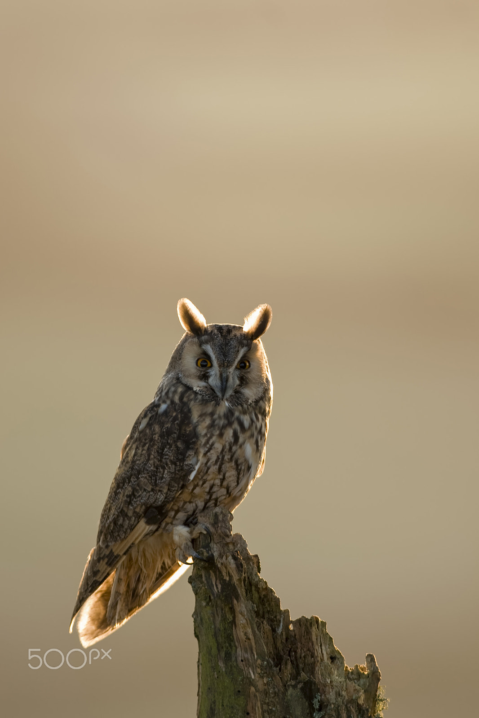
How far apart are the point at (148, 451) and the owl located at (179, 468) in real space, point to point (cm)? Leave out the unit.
4
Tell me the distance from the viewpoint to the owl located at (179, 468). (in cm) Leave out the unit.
89
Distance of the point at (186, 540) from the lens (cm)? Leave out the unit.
87
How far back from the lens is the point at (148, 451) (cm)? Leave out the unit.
91
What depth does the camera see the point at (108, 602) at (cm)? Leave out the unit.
96
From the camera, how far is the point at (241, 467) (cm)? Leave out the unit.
92
